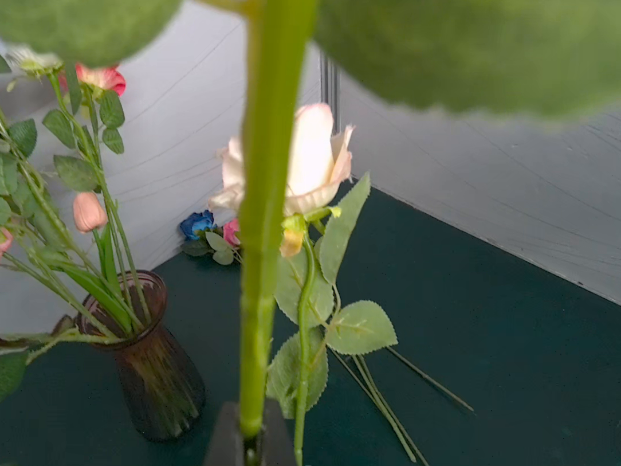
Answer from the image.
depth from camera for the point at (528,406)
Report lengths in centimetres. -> 55 centimetres
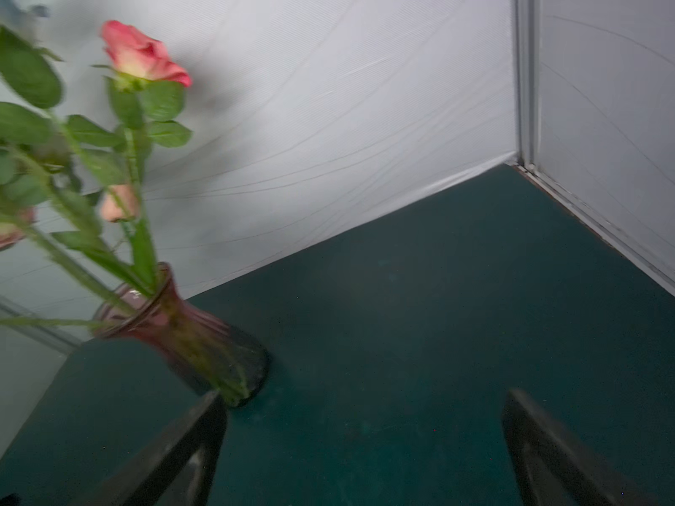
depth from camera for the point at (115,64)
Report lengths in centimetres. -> 35 centimetres
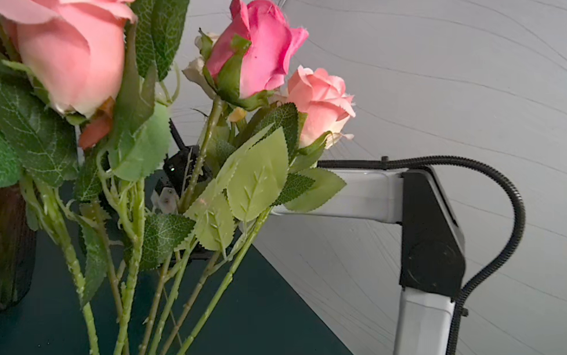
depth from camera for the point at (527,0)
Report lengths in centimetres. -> 72 centimetres
